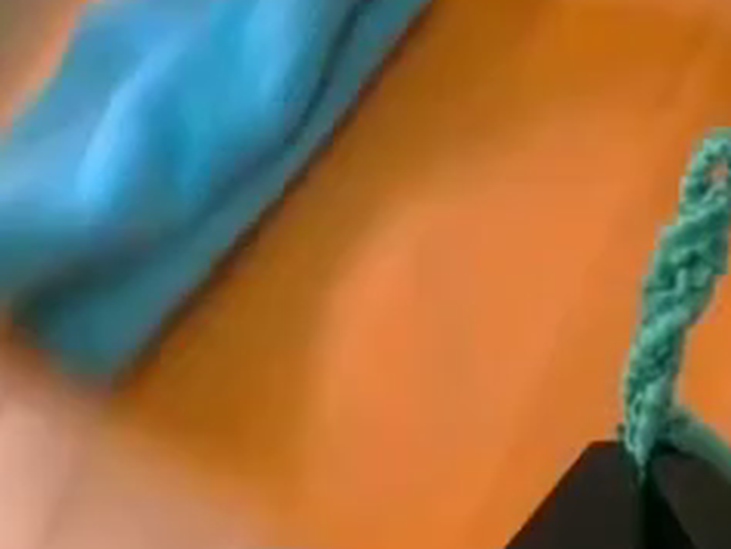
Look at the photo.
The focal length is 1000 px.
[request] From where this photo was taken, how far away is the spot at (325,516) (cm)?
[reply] The spot at (325,516) appears at a camera distance of 24.5 centimeters.
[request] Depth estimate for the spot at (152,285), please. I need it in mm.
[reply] From the viewpoint of this photo, the spot at (152,285) is 278 millimeters away.
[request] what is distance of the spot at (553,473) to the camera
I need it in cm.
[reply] The spot at (553,473) is at a depth of 22.9 centimeters.
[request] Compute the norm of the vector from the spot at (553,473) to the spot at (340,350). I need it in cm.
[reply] The vector from the spot at (553,473) to the spot at (340,350) has a length of 6.7 centimeters.
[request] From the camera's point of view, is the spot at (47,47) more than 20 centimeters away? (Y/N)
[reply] Y
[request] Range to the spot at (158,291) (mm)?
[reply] Relative to the camera, the spot at (158,291) sits at a depth of 279 millimeters.
